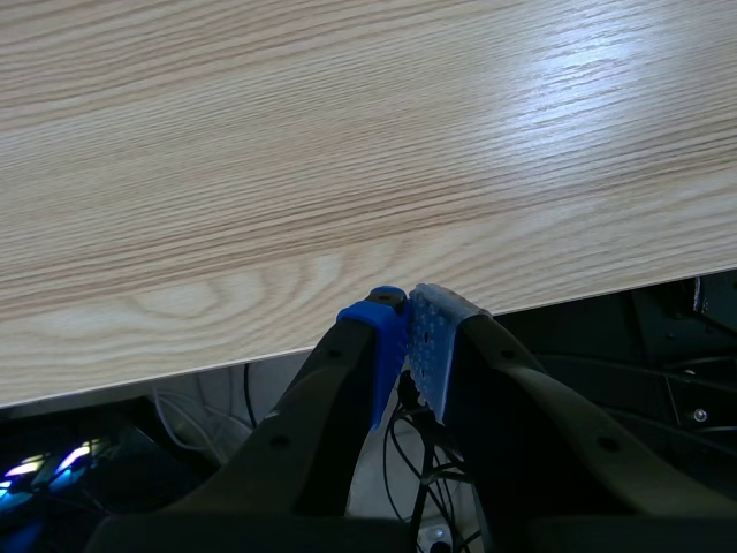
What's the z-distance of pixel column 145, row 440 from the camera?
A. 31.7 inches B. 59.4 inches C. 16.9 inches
A
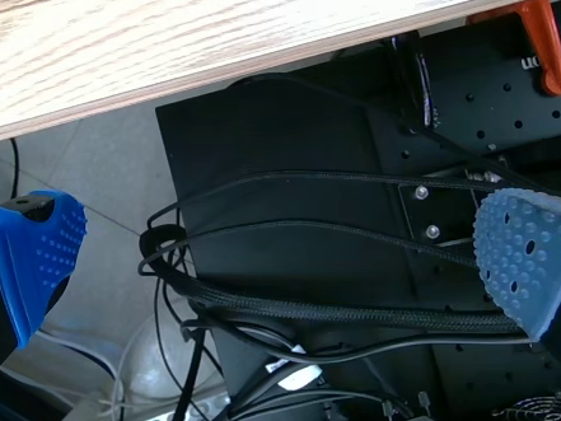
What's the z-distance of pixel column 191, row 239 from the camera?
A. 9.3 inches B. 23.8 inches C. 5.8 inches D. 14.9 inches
D
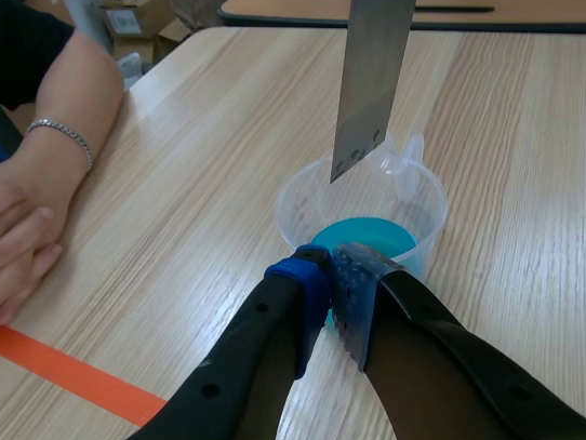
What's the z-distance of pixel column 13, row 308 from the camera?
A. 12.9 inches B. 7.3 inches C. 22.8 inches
A
